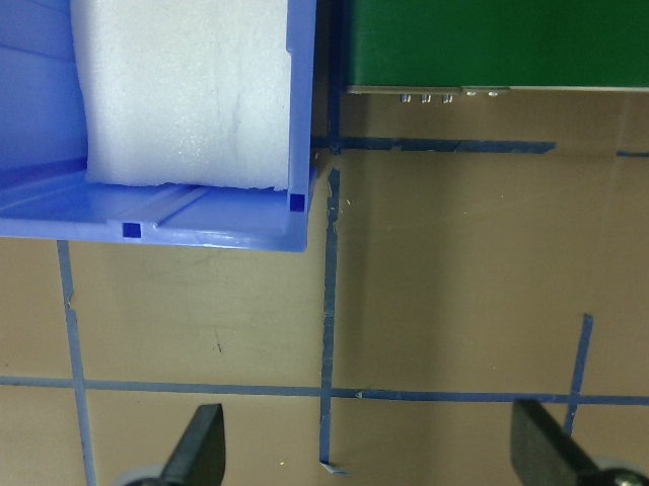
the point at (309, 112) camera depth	0.257 metres.
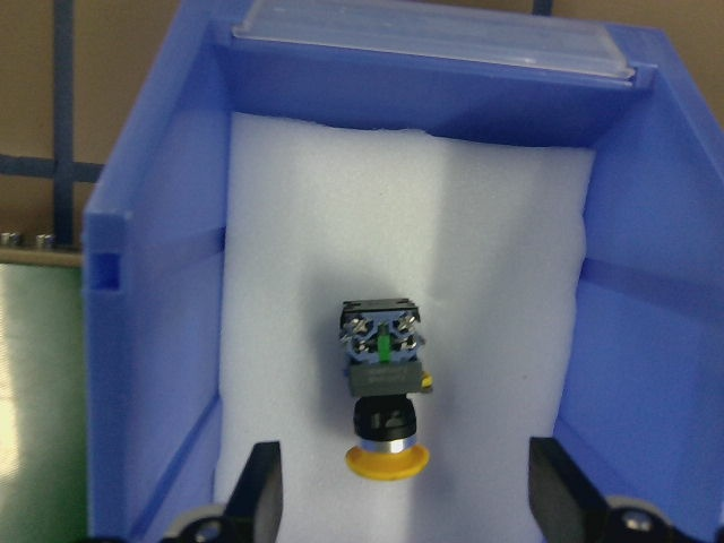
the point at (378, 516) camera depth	0.272 metres.
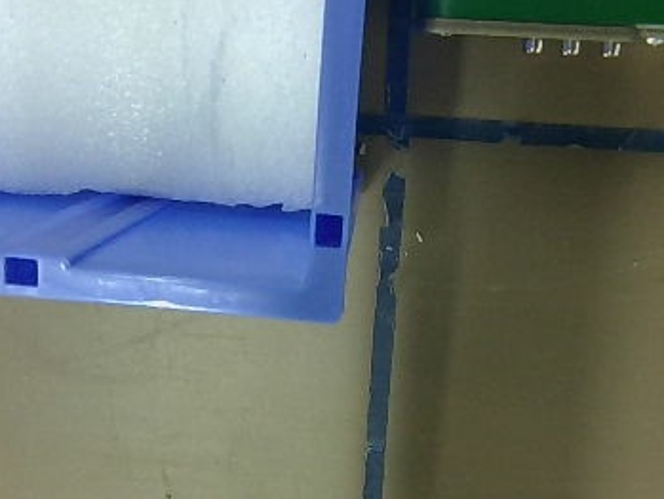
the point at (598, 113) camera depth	0.389 metres.
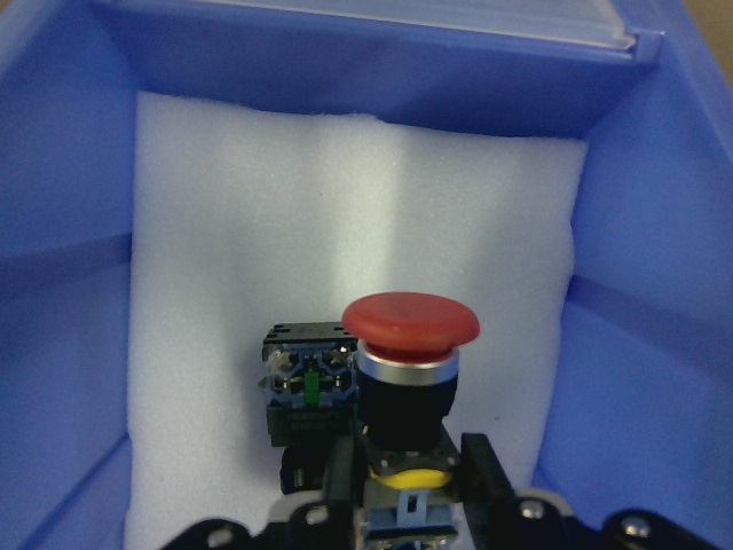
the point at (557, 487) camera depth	0.216 metres.
